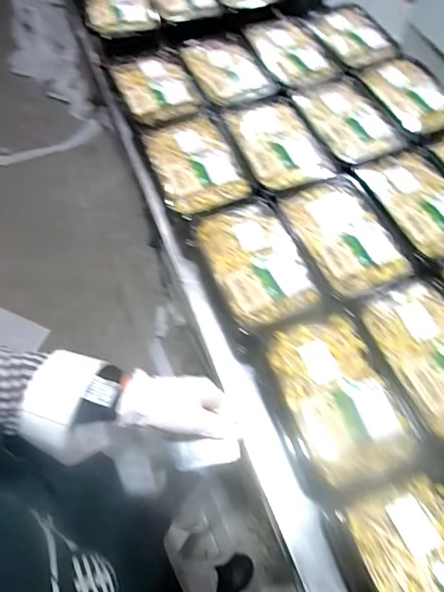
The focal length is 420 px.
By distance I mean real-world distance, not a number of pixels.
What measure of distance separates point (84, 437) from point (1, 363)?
6.91 inches

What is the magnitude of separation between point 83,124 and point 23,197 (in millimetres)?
514

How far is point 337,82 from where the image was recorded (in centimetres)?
73.0

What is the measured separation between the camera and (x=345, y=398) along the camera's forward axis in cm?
44.7

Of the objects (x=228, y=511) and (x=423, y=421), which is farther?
(x=228, y=511)

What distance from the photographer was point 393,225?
58.3 centimetres

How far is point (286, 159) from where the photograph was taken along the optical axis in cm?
62.3

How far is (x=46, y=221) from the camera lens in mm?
1815

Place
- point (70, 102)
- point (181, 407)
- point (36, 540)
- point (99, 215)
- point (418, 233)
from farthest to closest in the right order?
point (70, 102), point (99, 215), point (418, 233), point (36, 540), point (181, 407)

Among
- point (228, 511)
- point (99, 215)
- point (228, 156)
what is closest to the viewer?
point (228, 156)

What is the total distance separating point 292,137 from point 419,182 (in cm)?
19.7

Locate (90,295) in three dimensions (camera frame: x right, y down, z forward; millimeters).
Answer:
(-554, -1, 1774)

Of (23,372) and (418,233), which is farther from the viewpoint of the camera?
(418,233)

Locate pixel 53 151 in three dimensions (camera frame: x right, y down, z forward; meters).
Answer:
(-0.796, -0.685, 2.001)

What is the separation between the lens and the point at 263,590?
1190 millimetres

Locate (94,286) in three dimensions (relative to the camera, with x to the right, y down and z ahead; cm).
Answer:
(-53.3, -4.0, 176.4)

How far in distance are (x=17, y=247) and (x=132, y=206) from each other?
0.506m

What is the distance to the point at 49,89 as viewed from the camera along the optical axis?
7.547ft

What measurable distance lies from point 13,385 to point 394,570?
37.6cm

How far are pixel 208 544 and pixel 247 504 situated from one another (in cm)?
15.7

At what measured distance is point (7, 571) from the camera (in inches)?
17.05

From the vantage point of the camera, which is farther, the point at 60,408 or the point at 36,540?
the point at 36,540

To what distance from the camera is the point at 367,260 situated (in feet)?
1.767
